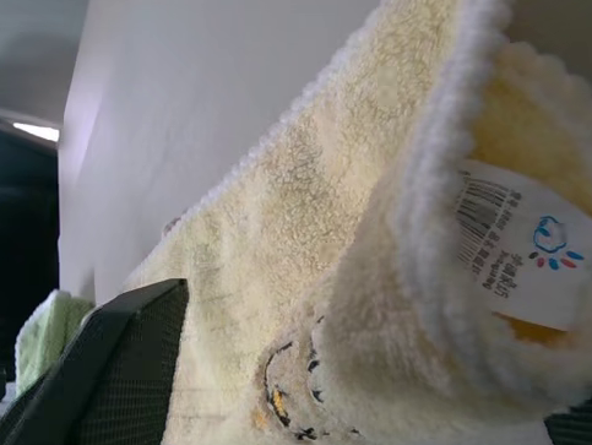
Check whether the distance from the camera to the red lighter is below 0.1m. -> not in view
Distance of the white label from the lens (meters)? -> about 0.071m
